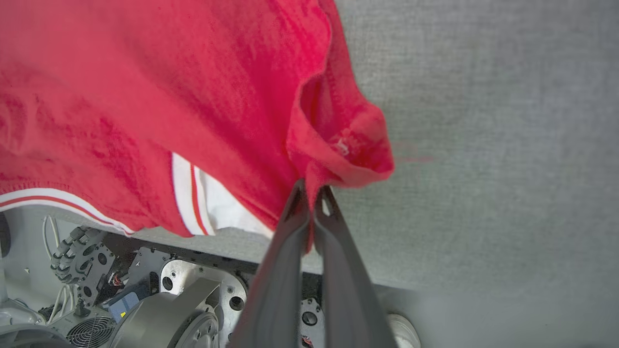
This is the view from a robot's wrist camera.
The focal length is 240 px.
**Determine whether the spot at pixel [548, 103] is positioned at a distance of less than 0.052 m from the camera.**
no

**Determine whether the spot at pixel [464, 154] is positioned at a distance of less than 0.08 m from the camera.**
no

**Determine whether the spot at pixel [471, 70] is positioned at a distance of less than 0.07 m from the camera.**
no

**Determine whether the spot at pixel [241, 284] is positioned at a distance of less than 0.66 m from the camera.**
yes

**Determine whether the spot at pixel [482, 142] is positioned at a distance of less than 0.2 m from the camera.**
yes

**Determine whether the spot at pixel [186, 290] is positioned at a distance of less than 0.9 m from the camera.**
yes

